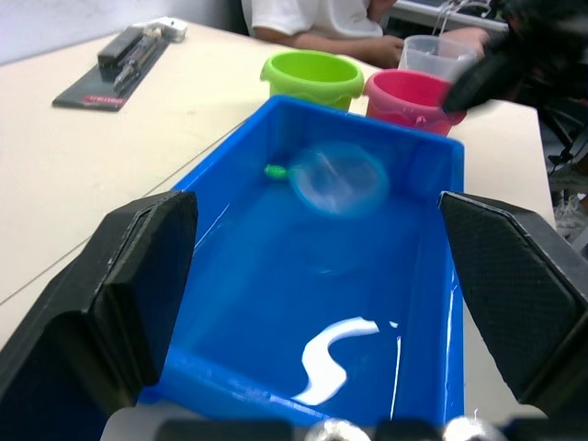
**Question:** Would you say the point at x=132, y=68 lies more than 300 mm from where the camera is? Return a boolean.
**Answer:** True

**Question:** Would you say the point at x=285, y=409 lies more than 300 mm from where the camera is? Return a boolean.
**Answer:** False

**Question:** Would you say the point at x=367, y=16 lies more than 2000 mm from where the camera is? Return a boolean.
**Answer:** False

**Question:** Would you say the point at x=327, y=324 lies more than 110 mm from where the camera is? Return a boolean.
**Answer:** True

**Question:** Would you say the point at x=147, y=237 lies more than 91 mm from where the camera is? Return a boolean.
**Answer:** False

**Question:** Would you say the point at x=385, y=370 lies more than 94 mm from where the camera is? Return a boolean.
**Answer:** True

